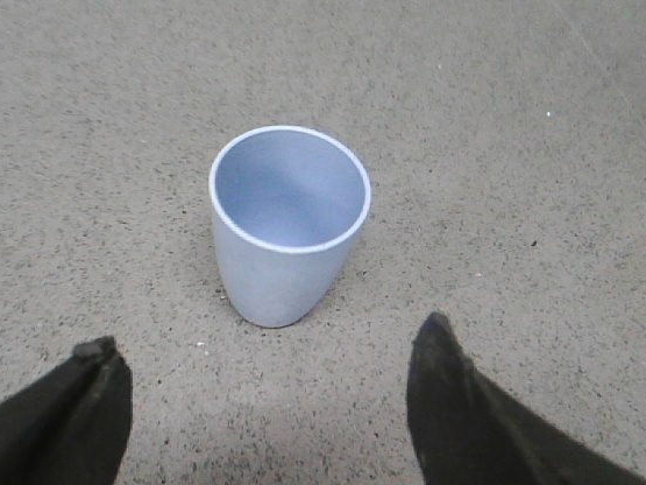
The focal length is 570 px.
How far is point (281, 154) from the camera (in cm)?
30.5
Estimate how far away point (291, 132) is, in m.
0.295
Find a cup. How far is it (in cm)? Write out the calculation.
Location: (288, 185)
Edge pixels: (284, 126), (300, 318)
Size in the image = sqrt((300 - 284)**2 + (318 - 126)**2) = 193 px
Physical size ~ 11.0 cm
Depth = focal length * physical size / size in the image = 570 * 11.0 / 193 = 32.5 cm
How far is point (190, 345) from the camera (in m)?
0.337
